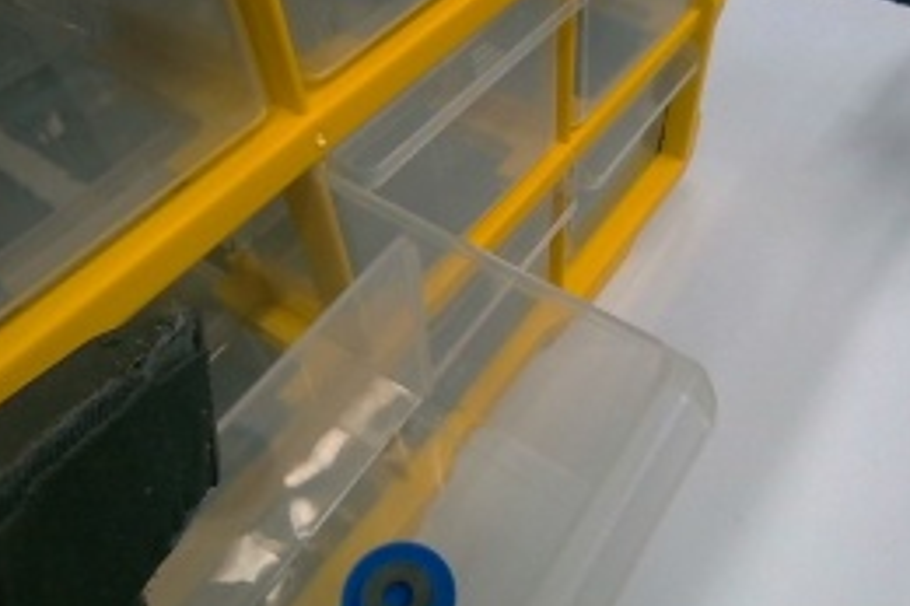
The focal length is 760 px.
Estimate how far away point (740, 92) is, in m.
0.527
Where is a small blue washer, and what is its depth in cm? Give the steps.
Position in the image: (400, 583)
Opposite edges: (344, 600), (453, 600)
Span in pixels = 453 - 344 = 109 px
Real span ≈ 2.7 cm
Depth = focal length * real span / span in pixels = 760 * 2.7 / 109 = 18.8 cm
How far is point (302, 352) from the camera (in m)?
0.161
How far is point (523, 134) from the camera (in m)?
0.279
